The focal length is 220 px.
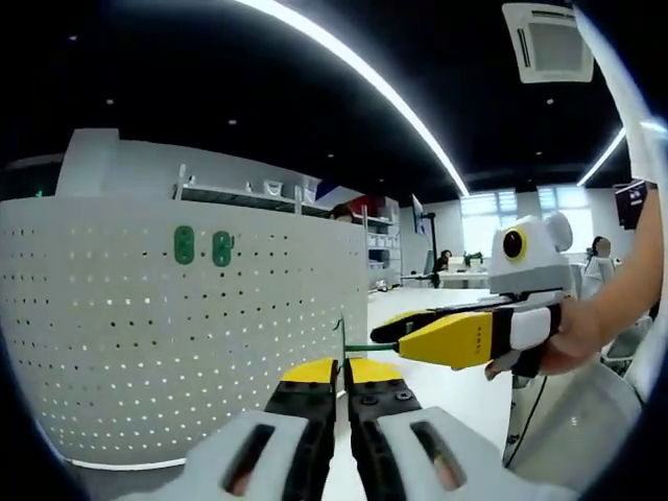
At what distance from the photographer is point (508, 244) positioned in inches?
5.84

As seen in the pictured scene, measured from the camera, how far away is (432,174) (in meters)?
4.066

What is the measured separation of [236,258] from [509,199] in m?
6.362

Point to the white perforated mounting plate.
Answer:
[157,354]

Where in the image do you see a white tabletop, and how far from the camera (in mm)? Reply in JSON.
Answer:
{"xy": [459, 391], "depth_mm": 355}

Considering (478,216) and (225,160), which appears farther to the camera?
(478,216)

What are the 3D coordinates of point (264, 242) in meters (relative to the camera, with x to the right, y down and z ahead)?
(-0.103, -0.017, 0.303)

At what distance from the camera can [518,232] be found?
13.8 centimetres

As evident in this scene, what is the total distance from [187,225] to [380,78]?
2.067 m

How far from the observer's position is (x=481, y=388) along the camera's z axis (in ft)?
1.115

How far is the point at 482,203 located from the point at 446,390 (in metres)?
5.940

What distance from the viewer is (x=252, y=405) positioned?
0.260m

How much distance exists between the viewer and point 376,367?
0.086 m

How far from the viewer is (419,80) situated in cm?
172.2

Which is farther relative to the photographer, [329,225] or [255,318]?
[329,225]

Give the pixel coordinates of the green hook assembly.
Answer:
(363, 348)

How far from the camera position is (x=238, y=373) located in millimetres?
255

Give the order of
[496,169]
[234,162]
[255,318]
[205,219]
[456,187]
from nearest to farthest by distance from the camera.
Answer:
[205,219]
[255,318]
[234,162]
[496,169]
[456,187]

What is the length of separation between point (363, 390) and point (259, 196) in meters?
2.633

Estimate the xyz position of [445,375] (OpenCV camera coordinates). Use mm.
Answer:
(268, 298, 439)
